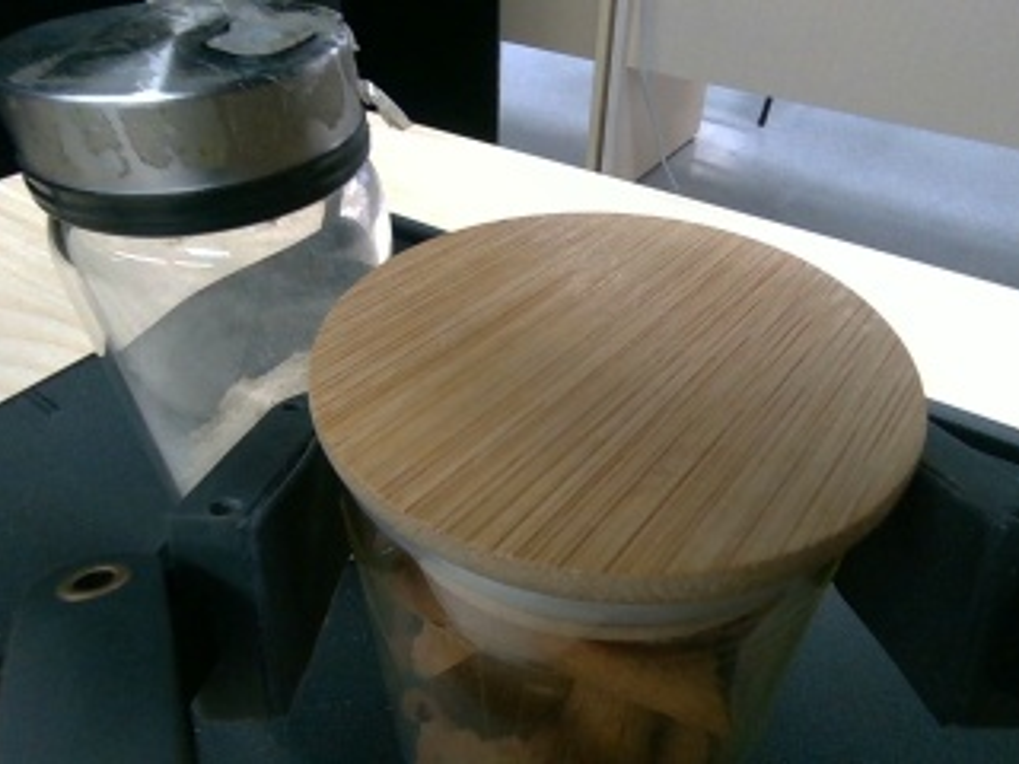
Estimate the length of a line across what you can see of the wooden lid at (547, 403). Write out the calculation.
Physical span ≈ 6.2 cm
Edge pixels: (308, 390), (925, 426)
Span in the image = √((925 − 308)² + (426 − 390)²) = 618 px
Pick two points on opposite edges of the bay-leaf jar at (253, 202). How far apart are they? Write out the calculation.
Physical span ≈ 5.3 cm
Edge pixels: (66, 276), (368, 157)
Span in the image = √((368 − 66)² + (276 − 157)²) = 325 px
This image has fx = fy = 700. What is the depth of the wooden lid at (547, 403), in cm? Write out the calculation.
Distance = focal length × physical span ÷ span in the image = 700 × 6.2 ÷ 618 = 7.0 cm
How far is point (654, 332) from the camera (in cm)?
8.0
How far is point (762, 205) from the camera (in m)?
1.69
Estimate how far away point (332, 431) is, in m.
0.07
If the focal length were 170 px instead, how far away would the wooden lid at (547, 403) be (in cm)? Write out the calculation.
Distance = focal length × physical span ÷ span in the image = 170 × 6.2 ÷ 618 = 1.7 cm
